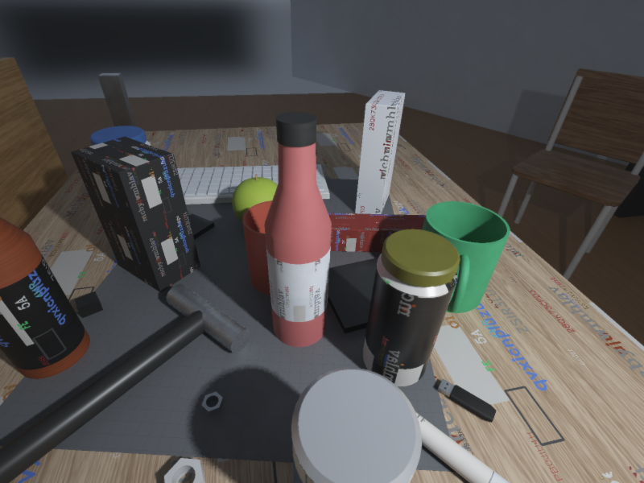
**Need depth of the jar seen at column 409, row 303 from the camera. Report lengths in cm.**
25.9 cm.

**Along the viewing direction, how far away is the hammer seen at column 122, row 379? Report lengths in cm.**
30.4 cm.

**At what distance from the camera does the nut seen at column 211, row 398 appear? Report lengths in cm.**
31.0 cm.

